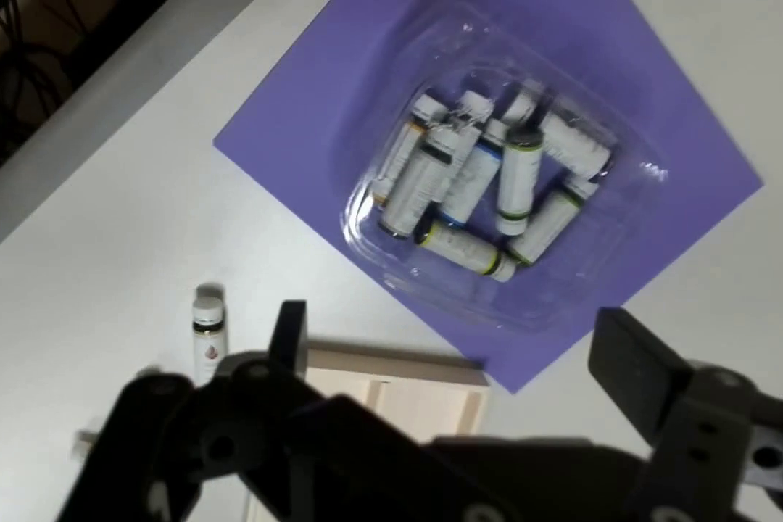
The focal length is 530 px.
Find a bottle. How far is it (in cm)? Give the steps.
Position in the image: (428, 111)
Edges: (371, 194), (436, 100)
Apparent size = sqrt((436 - 371)**2 + (194 - 100)**2) = 114 px
Actual size ~ 7.7 cm
Depth = focal length * actual size / apparent size = 530 * 7.7 / 114 = 35.8 cm
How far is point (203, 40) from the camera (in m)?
0.341
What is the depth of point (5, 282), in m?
0.391
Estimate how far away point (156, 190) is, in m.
0.376
